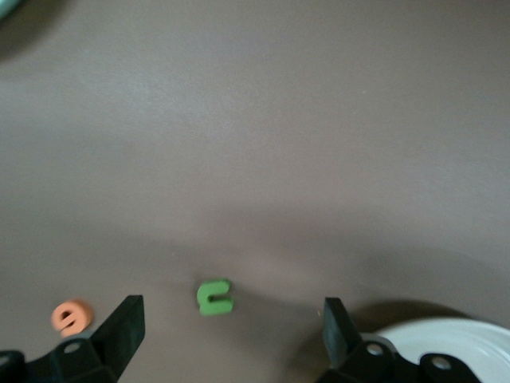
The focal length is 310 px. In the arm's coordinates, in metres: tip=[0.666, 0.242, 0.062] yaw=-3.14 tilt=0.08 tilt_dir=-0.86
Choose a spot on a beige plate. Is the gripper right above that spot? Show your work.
Beige plate: at (447, 340)
Spot straight below the gripper: (245, 269)
Gap right in the picture ≈ 0.141 m
Gap up in the picture ≈ -0.047 m
Picture right, in the arm's axes = (cos(yaw), sin(yaw)) = (cos(-3.14), sin(-3.14)) = (-1.000, -0.002)
Picture up, in the arm's axes = (-sin(yaw), cos(yaw)) = (0.002, -1.000)
Move = gap right × picture right + gap up × picture up = 0.141 × (-1.000, -0.002) + (-0.047) × (0.002, -1.000) = (-0.141, 0.047) m
New position = tip + move = (0.666, 0.242) + (-0.141, 0.047) = (0.525, 0.289) m
Length of the move = √((-0.141)² + 0.047²) = 0.149 m
Lined up (within 0.02 m)? 0.149 ≥ 0.02, so no
